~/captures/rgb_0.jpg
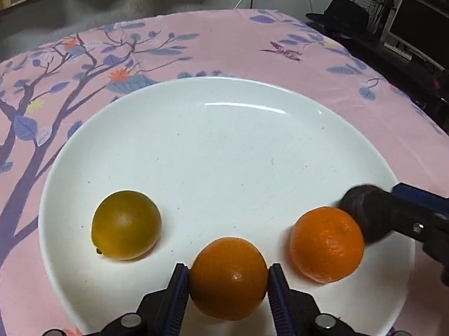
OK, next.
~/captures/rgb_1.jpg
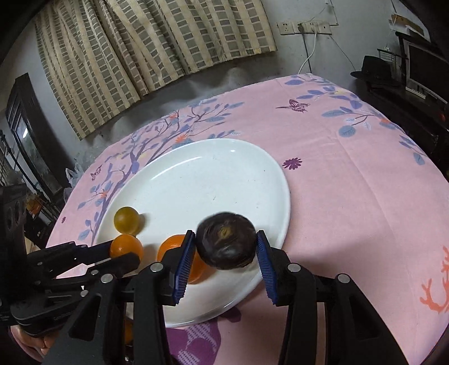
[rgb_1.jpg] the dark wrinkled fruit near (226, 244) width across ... 40 mm
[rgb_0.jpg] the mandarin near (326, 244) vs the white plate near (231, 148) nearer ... the mandarin
